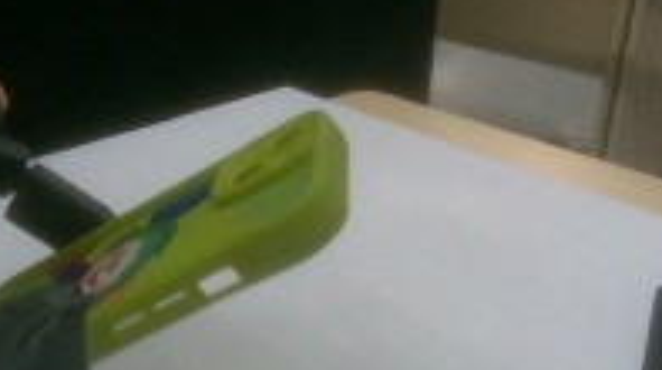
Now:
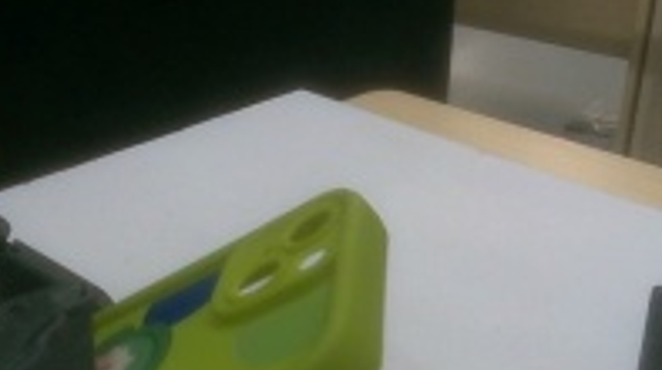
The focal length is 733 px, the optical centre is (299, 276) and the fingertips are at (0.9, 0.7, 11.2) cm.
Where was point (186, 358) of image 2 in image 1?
[192, 231]
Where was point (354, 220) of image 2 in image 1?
[323, 130]
